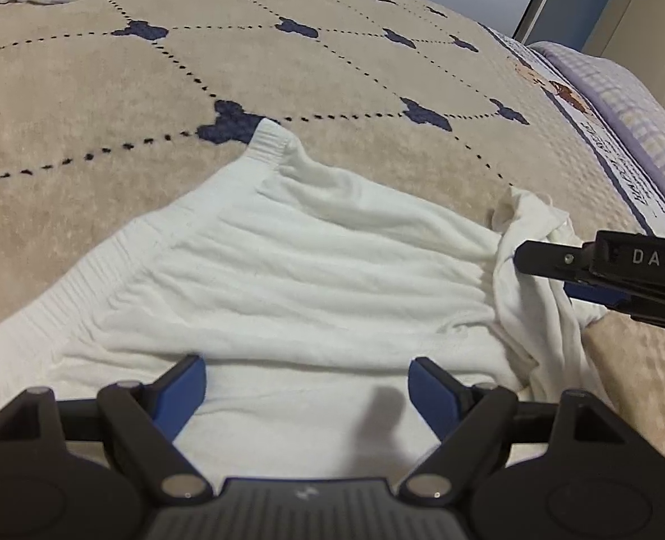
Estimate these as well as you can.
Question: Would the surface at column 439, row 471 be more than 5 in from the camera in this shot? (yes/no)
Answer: no

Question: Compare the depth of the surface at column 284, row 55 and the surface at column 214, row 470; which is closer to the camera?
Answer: the surface at column 214, row 470

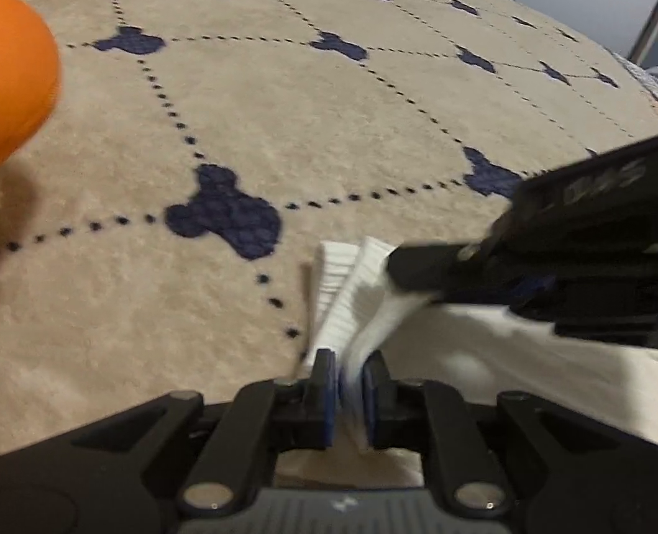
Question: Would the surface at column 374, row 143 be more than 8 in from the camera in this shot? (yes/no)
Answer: yes

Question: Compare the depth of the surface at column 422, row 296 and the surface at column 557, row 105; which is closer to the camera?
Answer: the surface at column 422, row 296

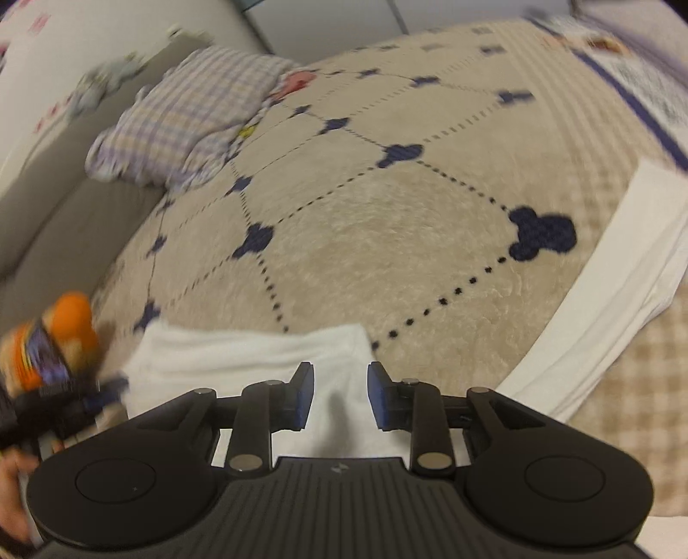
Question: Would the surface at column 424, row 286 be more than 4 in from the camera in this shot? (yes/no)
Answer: yes

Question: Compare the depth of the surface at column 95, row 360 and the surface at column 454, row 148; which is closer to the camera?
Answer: the surface at column 454, row 148

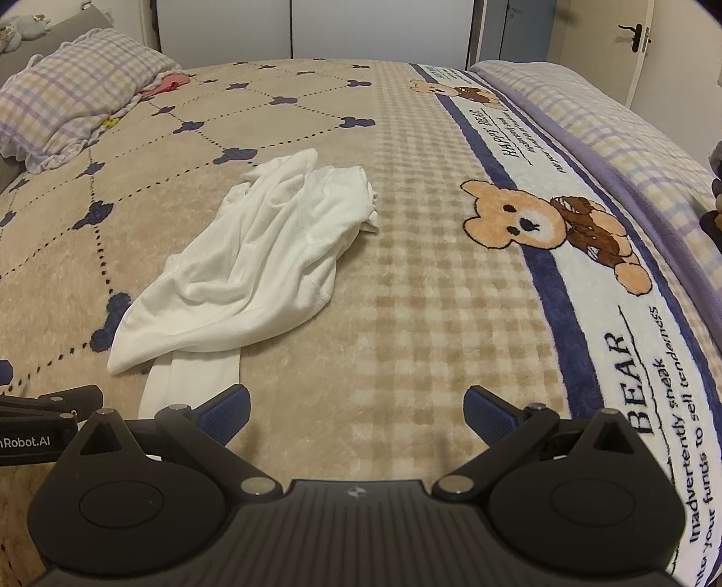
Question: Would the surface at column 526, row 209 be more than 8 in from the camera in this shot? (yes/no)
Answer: yes

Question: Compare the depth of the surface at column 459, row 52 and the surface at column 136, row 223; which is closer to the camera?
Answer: the surface at column 136, row 223

